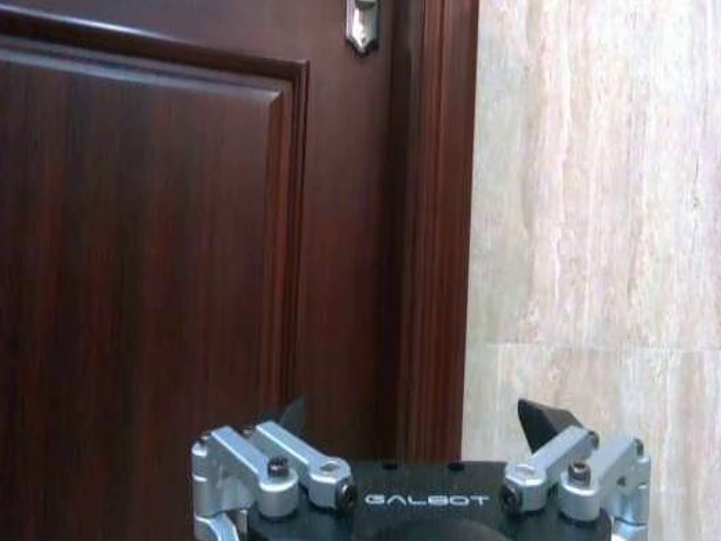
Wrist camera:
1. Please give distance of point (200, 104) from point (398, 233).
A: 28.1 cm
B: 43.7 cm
A
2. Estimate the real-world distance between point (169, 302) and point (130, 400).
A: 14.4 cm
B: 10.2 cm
B
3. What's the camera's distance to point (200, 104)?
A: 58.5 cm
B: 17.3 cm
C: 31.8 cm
A
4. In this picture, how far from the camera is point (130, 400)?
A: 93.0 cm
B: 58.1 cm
B
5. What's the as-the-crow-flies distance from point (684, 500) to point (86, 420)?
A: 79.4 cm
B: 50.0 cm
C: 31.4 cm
A
